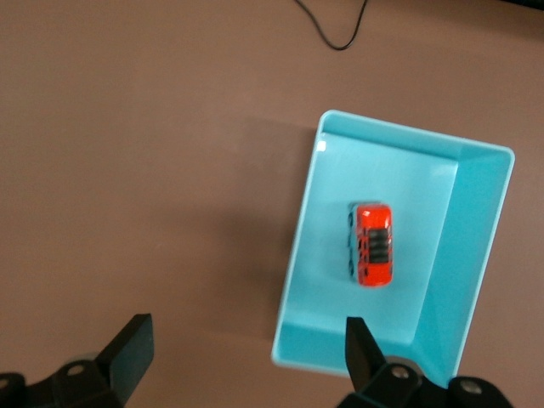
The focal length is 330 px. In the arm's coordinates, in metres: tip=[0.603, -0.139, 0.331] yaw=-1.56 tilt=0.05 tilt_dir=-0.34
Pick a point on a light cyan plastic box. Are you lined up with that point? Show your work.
Light cyan plastic box: pixel (443, 183)
Spot straight below the gripper: (260, 230)
Offset right in the picture ~ 0.276 m
Offset up in the picture ~ 0.068 m
Picture right, in the arm's axes = (cos(yaw), sin(yaw)) = (cos(-1.56), sin(-1.56)) = (0.011, -1.000)
Picture up, in the arm's axes = (-sin(yaw), cos(yaw)) = (1.000, 0.011)
Move = offset right * picture right + offset up * picture up = 0.276 * (0.011, -1.000) + 0.068 * (1.000, 0.011) = (0.071, -0.275) m
Goal = tip + move = (0.603, -0.139) + (0.071, -0.275) = (0.674, -0.414) m
Distance to move = sqrt(0.071**2 + (-0.275)**2) = 0.284 m
Lined up (within 0.02 m)? 0.284 >= 0.02, so no
